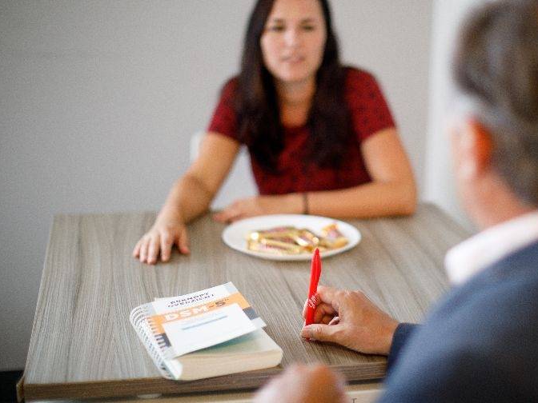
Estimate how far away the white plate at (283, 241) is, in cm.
163.8
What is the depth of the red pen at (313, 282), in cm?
110.5
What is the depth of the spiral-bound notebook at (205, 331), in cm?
100.1
